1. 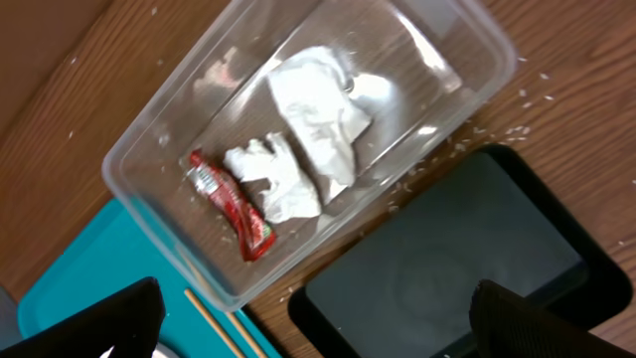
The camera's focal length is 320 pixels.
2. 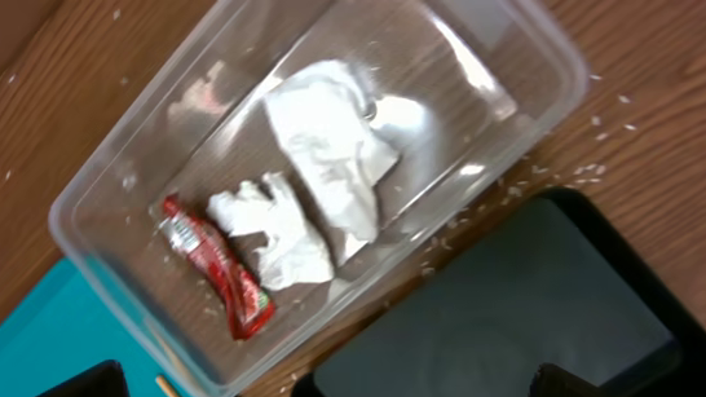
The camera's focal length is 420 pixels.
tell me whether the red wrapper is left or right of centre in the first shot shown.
left
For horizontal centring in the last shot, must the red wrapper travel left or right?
right
